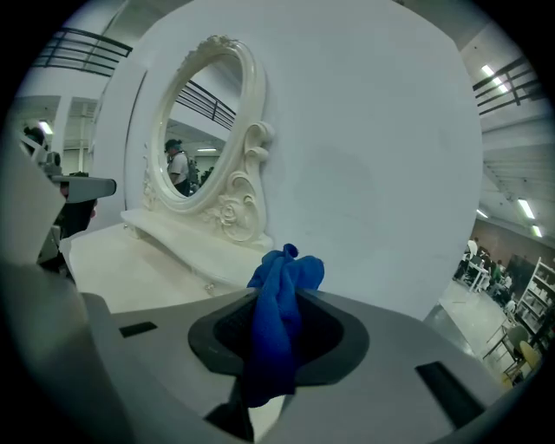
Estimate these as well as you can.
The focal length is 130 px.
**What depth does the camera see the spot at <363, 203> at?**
Its depth is about 283 millimeters.

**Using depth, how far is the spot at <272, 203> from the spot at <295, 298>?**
About 268 millimeters apart.

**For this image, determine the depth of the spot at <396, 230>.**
About 272 millimeters.

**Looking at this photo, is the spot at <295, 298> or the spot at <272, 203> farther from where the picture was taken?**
I'd go with the spot at <272, 203>.

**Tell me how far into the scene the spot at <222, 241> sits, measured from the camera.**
It's roughly 361 millimeters from the lens.

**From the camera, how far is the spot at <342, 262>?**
It's roughly 324 millimeters from the lens.

